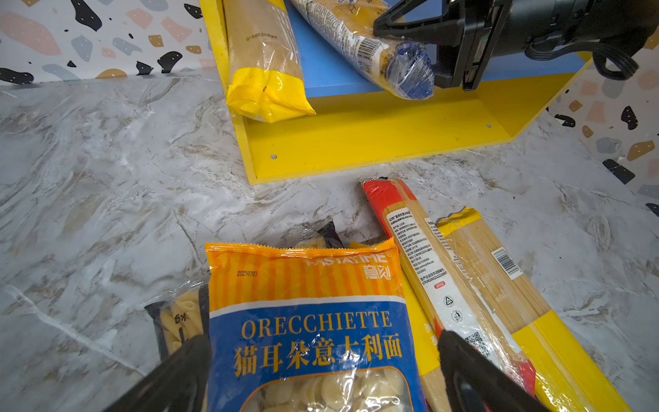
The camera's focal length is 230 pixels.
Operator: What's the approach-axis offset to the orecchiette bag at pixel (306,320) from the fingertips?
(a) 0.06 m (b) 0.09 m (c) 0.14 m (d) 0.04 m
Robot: a
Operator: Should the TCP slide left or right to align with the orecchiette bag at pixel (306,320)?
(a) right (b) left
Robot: b
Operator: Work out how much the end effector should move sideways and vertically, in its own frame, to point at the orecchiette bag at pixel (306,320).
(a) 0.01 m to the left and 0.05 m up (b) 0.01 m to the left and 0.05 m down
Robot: b
